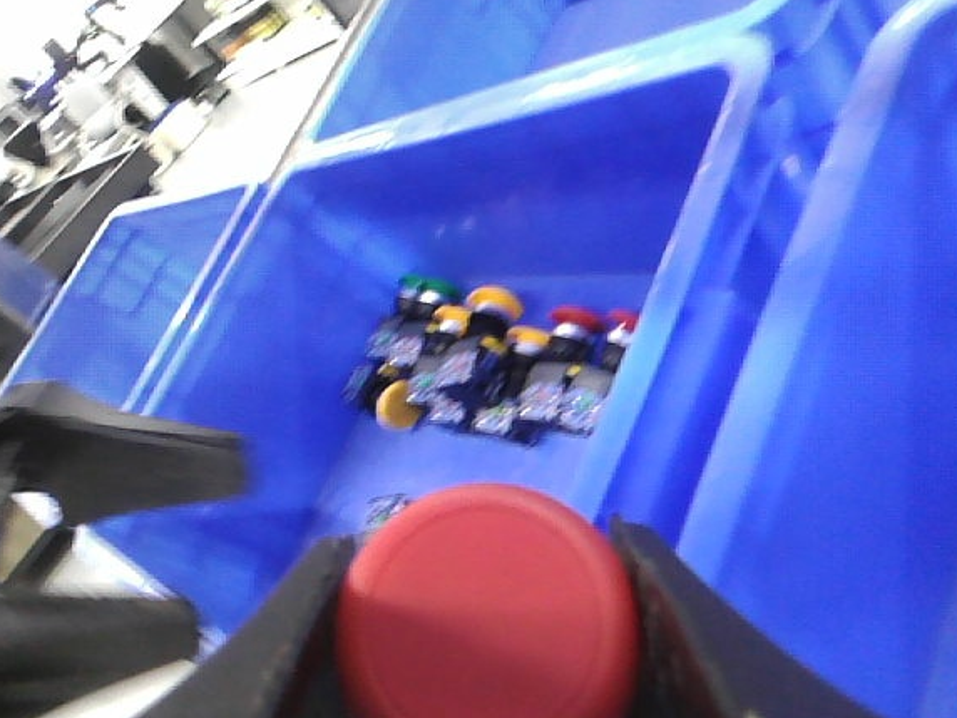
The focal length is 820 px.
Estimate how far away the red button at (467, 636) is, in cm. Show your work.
True span ≈ 3.5 cm
Endpoints: (338, 636), (636, 636)
Span in the image = 636 − 338 = 298 px
Depth = focal length × true span ÷ span in the image = 820 × 3.5 ÷ 298 = 9.6 cm
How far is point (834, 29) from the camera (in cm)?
37.3
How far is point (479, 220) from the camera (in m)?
0.578
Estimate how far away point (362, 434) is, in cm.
68.5
